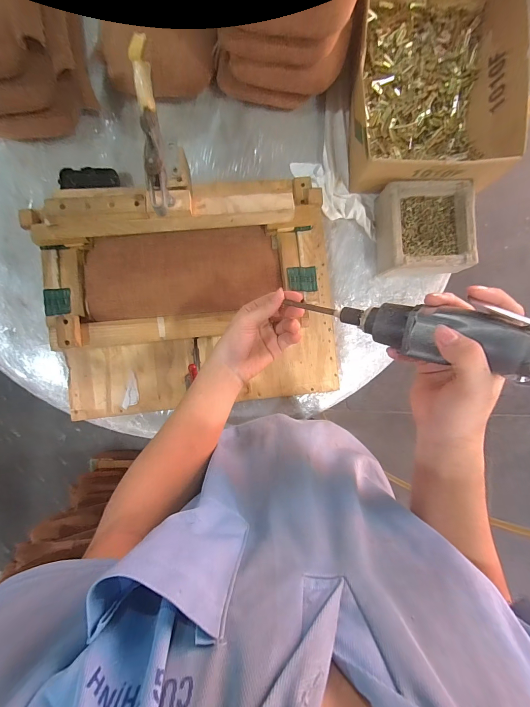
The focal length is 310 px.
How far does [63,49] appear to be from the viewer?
0.524 m

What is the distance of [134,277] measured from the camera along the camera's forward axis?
0.565m

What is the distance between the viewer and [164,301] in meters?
0.568

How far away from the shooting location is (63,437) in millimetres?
1391

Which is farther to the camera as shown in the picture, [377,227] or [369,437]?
[369,437]

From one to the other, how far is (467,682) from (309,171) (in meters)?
0.739

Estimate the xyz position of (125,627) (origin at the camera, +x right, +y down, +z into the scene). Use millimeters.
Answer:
(-82, 161, 181)

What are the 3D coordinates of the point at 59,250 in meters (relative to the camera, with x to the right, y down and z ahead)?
(-0.375, -0.188, 0.562)

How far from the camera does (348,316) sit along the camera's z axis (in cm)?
33.5

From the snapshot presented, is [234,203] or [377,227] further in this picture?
[377,227]

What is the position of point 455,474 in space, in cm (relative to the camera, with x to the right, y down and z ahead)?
(18.8, 11.9, 30.4)

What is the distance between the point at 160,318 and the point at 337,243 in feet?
1.307

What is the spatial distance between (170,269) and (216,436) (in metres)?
0.327

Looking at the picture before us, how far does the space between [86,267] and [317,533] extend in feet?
1.885

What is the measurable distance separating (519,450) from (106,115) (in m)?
1.971

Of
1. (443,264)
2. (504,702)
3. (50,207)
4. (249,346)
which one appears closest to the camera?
(504,702)

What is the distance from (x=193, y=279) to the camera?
56.3cm

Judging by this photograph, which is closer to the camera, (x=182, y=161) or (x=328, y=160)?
(x=182, y=161)

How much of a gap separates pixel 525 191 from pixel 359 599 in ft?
6.809

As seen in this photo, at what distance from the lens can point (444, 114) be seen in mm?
651

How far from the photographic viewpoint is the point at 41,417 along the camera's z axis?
1.387 meters

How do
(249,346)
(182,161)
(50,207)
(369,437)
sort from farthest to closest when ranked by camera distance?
(369,437)
(182,161)
(50,207)
(249,346)

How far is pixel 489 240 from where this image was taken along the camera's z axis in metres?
1.574
